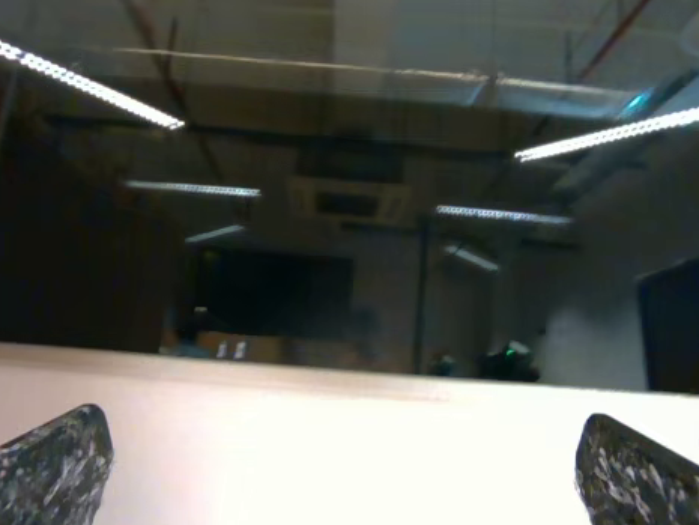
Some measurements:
camera depth of the point at [403, 83]:
1262 mm
dist the point at [229, 393] to the point at [531, 178]:
963 mm
the point at [121, 239] depth value:
1077 mm
lens-to-point at [475, 30] distance:
1181 mm
